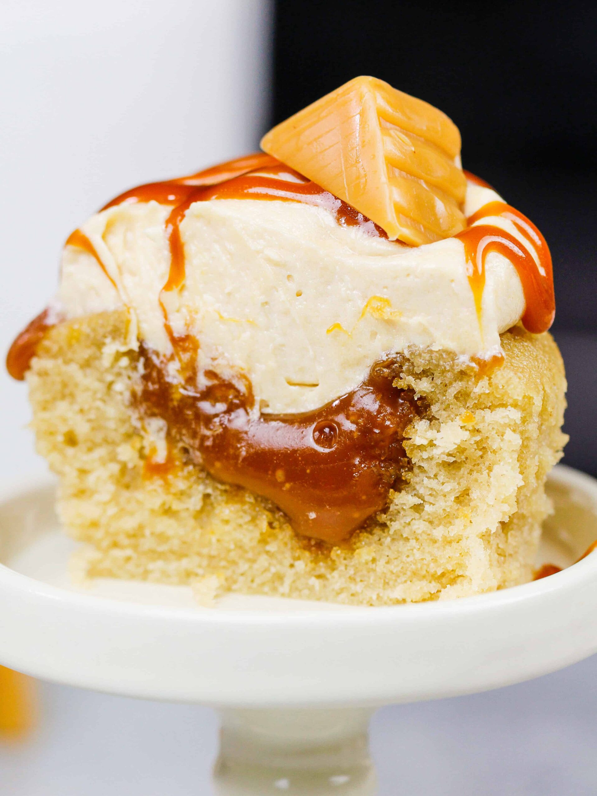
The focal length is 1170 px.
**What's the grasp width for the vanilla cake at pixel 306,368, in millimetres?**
65 mm.

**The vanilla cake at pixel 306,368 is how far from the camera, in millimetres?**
142 mm.

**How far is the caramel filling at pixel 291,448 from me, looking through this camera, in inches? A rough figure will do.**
6 in.

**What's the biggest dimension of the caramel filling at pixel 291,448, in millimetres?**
34 mm.

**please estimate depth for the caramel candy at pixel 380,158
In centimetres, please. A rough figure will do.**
14 cm.

